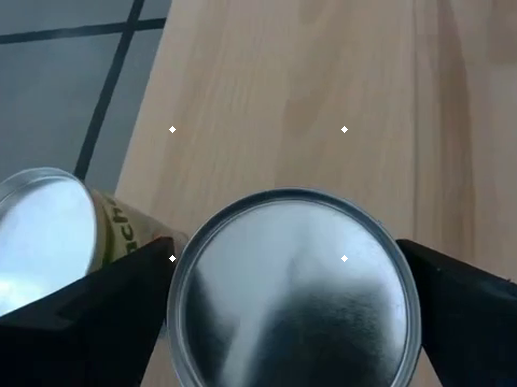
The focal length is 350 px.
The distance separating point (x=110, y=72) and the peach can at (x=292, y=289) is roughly 199.5cm.
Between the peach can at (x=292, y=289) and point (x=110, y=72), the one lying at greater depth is point (x=110, y=72).
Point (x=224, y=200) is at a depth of 21.9cm.
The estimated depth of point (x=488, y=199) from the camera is 31.6cm.
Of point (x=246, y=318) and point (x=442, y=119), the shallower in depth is point (x=246, y=318).
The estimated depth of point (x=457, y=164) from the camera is 33.5cm.
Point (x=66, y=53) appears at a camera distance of 196.2cm.
